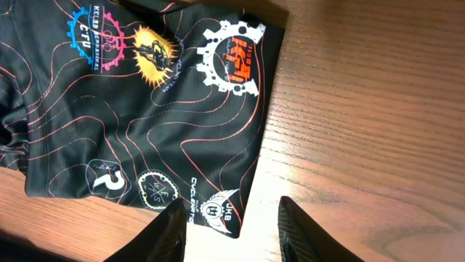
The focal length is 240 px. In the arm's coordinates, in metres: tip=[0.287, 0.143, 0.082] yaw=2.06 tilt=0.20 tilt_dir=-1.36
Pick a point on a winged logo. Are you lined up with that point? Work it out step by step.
Winged logo: pixel (212, 210)
Where the gripper would land: (254, 134)
Offset right in the picture ≈ -0.030 m
Offset up in the picture ≈ -0.068 m
Picture right, in the arm's axes = (cos(yaw), sin(yaw)) = (cos(2.06), sin(2.06)) = (-0.470, 0.883)
Picture up, in the arm's axes = (-sin(yaw), cos(yaw)) = (-0.883, -0.470)
Move = offset right · picture right + offset up · picture up = -0.030 · (-0.470, 0.883) + (-0.068) · (-0.883, -0.470) = (0.074, 0.005) m
New position = tip + move = (0.287, 0.143) + (0.074, 0.005) = (0.361, 0.148) m
Distance to move = √(0.074² + 0.005²) = 0.074 m
Lined up (within 0.02 m)? 0.074 ≥ 0.02, so no
